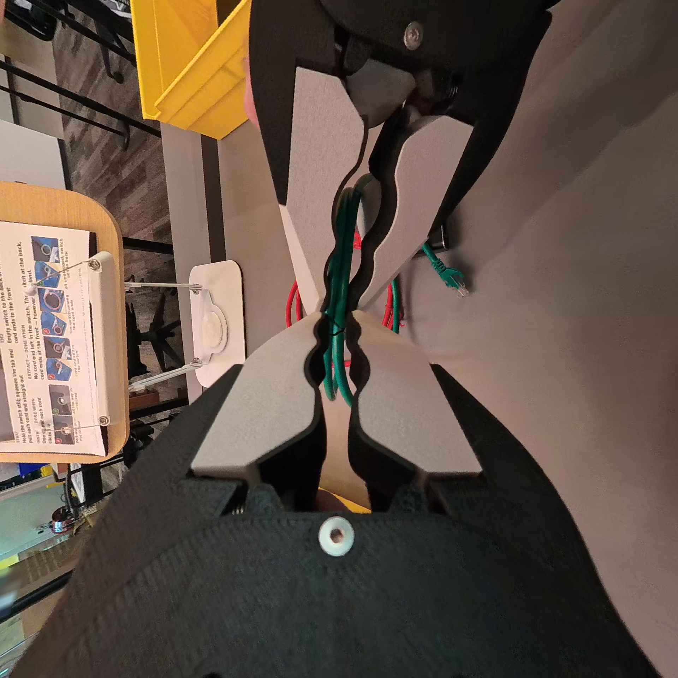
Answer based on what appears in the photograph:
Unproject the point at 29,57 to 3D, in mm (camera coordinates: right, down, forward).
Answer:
(-3672, -3349, 3378)

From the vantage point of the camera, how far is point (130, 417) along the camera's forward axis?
1.700m

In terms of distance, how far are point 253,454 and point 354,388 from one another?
0.275m

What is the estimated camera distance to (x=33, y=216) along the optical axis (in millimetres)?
313

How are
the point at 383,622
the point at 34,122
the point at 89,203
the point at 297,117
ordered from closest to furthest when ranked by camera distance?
1. the point at 383,622
2. the point at 297,117
3. the point at 89,203
4. the point at 34,122

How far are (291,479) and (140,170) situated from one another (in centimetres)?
308.5

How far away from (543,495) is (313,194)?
113 mm

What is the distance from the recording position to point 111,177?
2680mm

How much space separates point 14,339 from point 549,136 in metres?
0.571

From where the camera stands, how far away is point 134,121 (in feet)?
4.323

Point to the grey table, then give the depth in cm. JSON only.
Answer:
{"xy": [550, 330], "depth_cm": 21.9}

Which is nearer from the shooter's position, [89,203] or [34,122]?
[89,203]

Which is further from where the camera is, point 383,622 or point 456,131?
point 456,131

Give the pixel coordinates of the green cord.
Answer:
(339,256)

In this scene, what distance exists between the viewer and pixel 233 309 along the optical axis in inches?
18.23

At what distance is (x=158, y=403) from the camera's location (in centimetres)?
182.0

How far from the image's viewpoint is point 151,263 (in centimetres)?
231.9

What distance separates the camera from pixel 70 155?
3381 mm

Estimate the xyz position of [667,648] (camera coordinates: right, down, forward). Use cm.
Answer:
(22.7, 21.4, 19.7)
